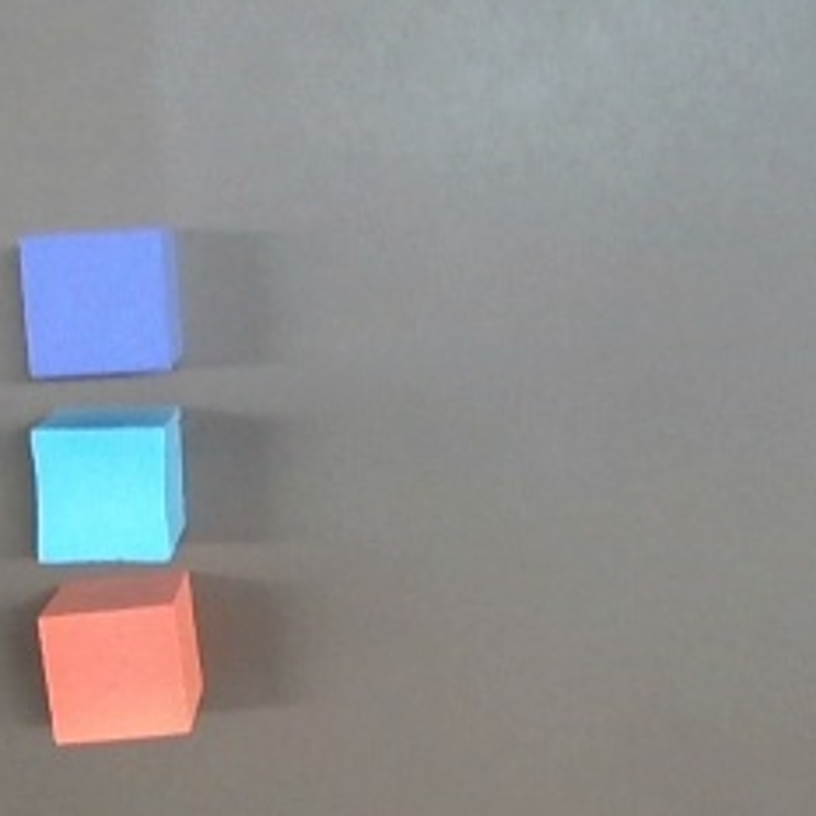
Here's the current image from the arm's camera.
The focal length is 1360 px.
Is the blue block at <99, 288> wider than 10 centimetres across? no
Assuming the orange block at <120, 660> stays put, should the blue block at <99, 288> be carried down or up in the picture to reach it? down
With the gripper camera fixed, should the blue block at <99, 288> be shifted right or left to centre it horizontally? right
which way should the orange block at <120, 660> move sideways to be horizontally centered in the image? one word please. right
